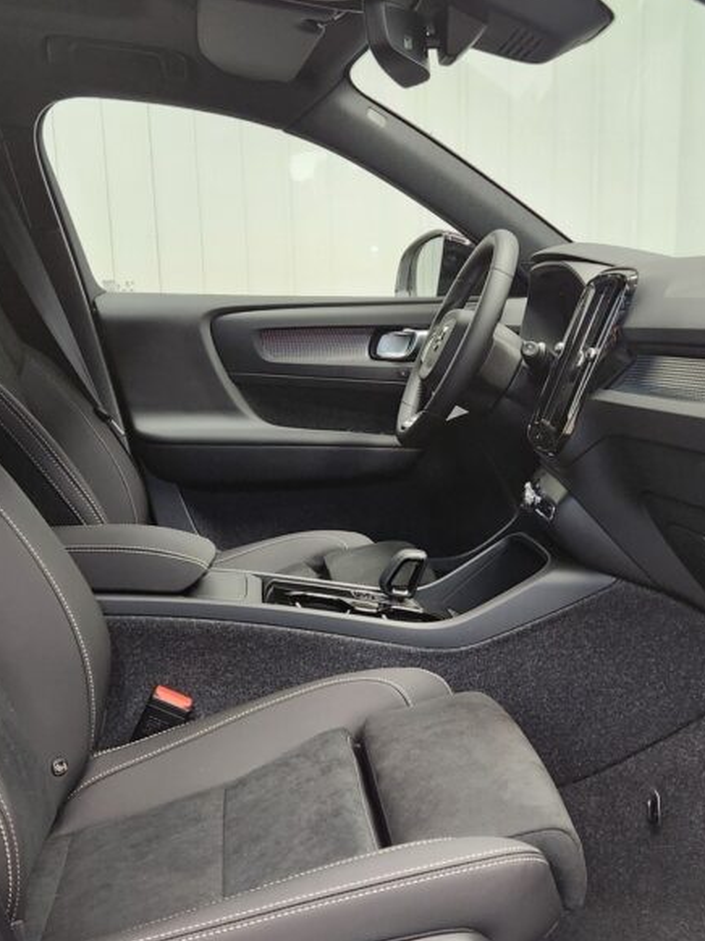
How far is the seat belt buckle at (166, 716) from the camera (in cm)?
141.5
